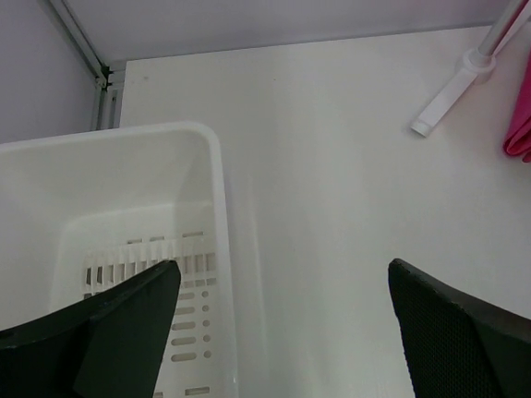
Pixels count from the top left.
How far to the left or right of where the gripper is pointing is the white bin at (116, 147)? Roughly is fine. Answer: left by 0.18 m
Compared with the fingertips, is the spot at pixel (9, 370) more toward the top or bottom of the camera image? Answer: bottom
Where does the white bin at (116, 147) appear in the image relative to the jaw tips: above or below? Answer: above
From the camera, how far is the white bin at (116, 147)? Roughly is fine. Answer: 0.40 m
